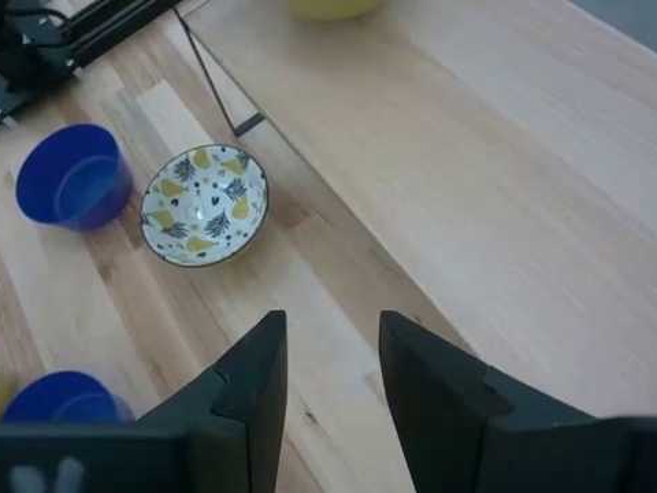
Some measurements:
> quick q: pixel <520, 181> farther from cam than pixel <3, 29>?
No
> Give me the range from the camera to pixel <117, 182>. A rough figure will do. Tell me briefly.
Close to 0.43 metres.
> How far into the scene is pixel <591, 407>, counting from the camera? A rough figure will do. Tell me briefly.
Estimated at 0.20 metres.
